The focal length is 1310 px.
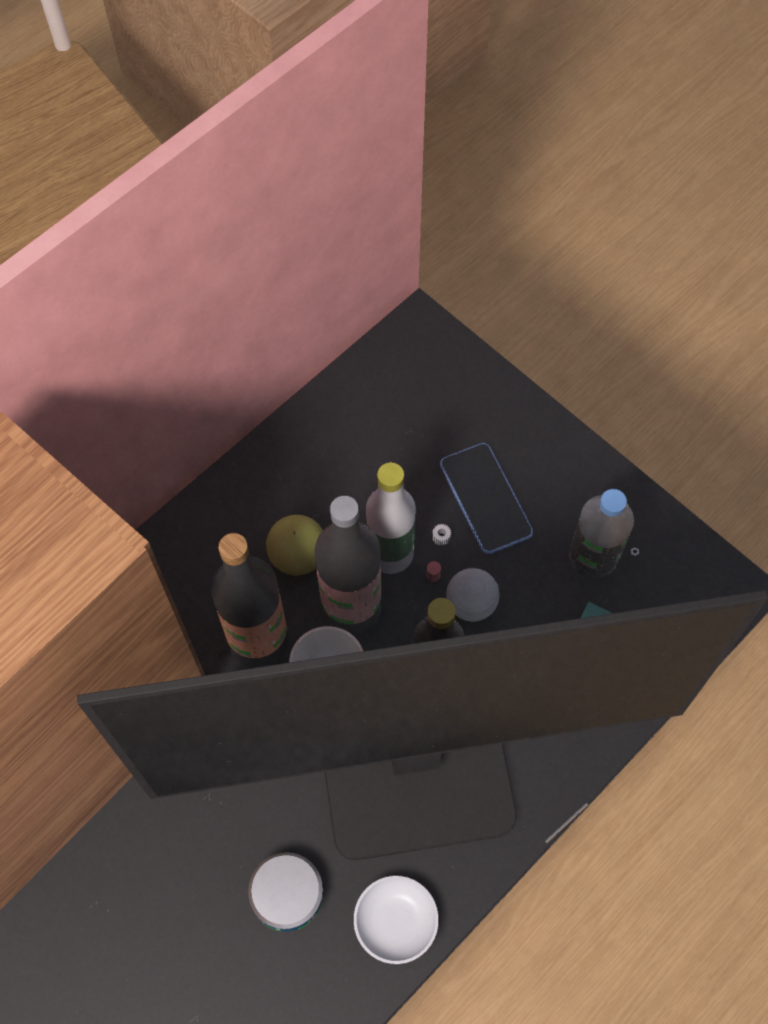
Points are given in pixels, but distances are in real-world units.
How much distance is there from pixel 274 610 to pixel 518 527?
37.6cm

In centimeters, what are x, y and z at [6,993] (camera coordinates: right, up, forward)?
(-42.9, -54.7, 148.8)

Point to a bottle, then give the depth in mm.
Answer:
(392, 519), 1560 mm

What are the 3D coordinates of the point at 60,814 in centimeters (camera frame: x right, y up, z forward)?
(-36.5, -34.1, 147.8)

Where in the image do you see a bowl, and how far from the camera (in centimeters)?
[396, 919], 151.6 centimeters

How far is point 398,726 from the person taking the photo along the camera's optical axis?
4.403 feet

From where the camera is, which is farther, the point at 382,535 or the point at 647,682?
the point at 382,535

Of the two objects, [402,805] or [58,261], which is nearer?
[58,261]

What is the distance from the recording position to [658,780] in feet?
7.29

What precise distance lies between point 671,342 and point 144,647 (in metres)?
1.55

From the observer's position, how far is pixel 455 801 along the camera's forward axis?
1567 mm

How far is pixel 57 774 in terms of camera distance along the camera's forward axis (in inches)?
54.77

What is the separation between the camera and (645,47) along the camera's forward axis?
290.2 centimetres

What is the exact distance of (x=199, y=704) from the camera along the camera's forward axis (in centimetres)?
116.9

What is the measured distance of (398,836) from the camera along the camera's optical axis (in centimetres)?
155.0

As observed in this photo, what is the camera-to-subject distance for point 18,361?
130.5 cm

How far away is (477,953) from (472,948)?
1.1 cm

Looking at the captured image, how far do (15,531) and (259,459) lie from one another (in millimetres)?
592

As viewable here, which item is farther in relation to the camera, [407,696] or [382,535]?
[382,535]
